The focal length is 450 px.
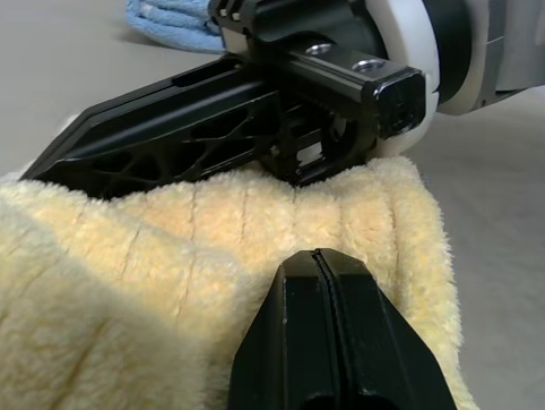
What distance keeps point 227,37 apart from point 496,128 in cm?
19.4

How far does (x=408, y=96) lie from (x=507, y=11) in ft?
0.176

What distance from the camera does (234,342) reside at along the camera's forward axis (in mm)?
80

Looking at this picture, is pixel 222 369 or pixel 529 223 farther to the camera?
pixel 529 223

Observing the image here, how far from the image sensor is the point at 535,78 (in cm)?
13.6

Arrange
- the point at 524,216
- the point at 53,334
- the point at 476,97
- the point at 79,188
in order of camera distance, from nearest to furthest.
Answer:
the point at 53,334 < the point at 79,188 < the point at 476,97 < the point at 524,216

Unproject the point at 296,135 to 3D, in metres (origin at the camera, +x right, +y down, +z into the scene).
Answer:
(0.007, -0.019, 0.124)

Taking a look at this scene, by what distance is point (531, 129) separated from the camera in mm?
267

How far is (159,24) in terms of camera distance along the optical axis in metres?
0.322

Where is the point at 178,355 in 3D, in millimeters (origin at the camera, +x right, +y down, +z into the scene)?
(-16, 25, 72)

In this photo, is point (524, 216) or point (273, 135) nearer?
point (273, 135)

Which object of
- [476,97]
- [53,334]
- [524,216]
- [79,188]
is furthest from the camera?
[524,216]

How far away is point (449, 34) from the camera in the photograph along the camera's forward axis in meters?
0.124

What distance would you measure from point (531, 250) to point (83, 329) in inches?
6.02

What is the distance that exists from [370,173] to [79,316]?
86mm

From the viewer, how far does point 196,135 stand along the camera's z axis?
112 millimetres

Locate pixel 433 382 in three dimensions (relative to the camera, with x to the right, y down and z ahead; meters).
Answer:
(0.023, 0.025, 0.061)

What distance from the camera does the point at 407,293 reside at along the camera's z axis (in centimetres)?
9.6

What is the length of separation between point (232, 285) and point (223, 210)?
0.025 meters

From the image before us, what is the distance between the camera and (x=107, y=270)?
0.277 ft

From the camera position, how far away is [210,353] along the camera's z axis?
76mm

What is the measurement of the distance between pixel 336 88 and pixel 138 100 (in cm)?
5.4

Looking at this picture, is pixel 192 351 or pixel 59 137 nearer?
pixel 192 351
